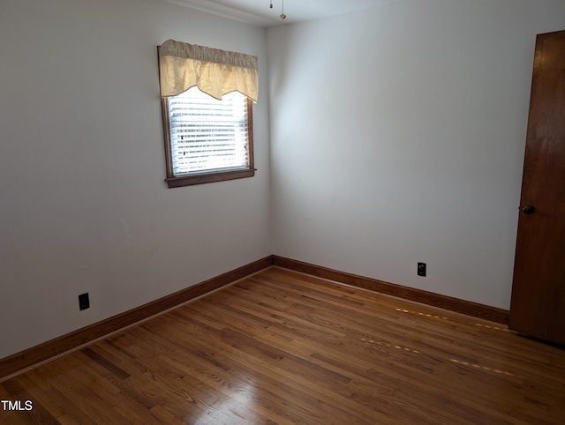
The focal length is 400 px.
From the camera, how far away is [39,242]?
2.50 meters

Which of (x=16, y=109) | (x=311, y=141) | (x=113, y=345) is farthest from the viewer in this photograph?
(x=311, y=141)

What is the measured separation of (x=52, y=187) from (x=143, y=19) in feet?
4.52

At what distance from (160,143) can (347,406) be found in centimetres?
229

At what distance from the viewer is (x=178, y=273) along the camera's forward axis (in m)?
3.40

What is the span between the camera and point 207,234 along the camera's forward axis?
3611 millimetres

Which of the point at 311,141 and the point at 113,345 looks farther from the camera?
the point at 311,141

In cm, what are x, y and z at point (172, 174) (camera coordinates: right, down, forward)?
(-90, -31, 323)

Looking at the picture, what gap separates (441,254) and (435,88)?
4.31ft

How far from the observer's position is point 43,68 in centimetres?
242

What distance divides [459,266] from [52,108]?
3116 mm

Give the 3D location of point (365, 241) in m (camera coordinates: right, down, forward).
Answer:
(0.76, 0.26, 3.66)

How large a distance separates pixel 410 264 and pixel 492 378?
46.9 inches

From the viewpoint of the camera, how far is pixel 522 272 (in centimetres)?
272

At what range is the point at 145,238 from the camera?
311 cm

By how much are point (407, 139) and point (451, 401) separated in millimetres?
1968

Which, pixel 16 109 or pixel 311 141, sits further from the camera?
pixel 311 141

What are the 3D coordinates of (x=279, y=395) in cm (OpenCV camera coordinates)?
(-2, 104, 224)

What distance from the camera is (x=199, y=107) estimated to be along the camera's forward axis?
337cm

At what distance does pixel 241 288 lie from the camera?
149 inches

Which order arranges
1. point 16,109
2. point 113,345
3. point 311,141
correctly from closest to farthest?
point 16,109, point 113,345, point 311,141

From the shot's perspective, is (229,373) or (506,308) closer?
(229,373)

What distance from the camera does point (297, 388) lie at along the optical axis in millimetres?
2301
